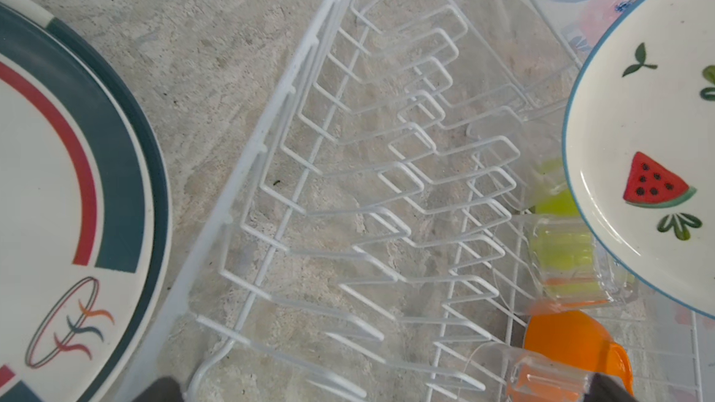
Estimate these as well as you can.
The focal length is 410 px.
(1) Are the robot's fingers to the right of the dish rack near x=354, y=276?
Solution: yes
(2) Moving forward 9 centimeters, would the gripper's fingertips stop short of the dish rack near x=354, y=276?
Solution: yes
